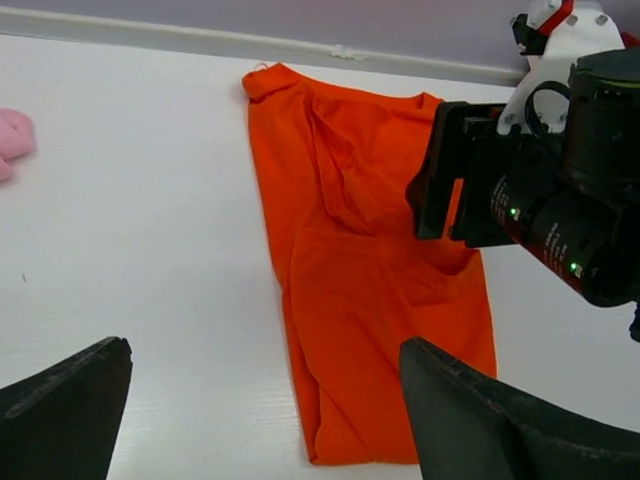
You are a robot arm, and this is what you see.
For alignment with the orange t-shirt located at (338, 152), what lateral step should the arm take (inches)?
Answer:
Something like 2.3 inches to the right.
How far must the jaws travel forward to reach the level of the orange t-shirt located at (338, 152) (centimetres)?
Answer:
The orange t-shirt located at (338, 152): 32.9 centimetres.
